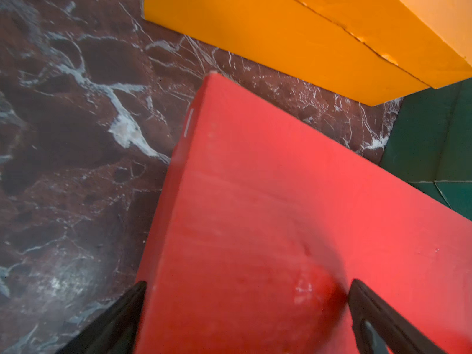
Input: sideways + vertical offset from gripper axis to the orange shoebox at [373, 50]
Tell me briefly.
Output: 0.121 m to the right and 0.103 m up, roughly.
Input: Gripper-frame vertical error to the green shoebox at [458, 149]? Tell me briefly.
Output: The green shoebox at [458, 149] is 0.006 m up.
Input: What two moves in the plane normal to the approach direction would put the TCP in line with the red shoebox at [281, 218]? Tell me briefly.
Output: Slide 0.015 m to the right and 0.032 m up.
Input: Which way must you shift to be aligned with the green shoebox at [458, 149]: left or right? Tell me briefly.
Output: It's right for the green shoebox at [458, 149].
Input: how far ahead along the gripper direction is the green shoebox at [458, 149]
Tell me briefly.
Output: 0.169 m from the fingertips.
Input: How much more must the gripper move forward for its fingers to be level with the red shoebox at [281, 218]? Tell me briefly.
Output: 0.009 m.
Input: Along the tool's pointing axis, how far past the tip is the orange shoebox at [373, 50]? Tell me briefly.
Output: About 0.161 m, forward only.
